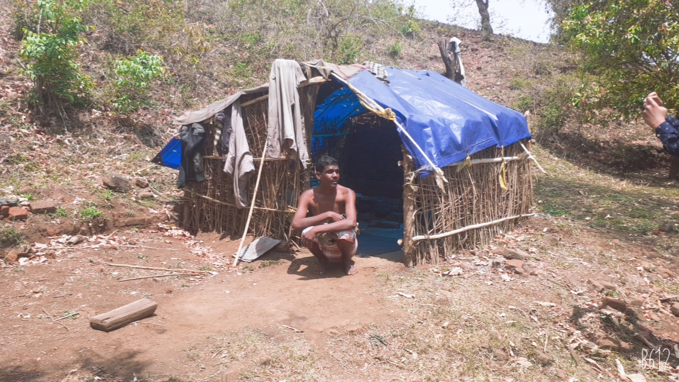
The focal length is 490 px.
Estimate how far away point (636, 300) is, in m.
4.49
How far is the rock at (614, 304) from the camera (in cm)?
434.8
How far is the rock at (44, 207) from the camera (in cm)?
619.5
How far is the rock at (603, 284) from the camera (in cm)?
484.8
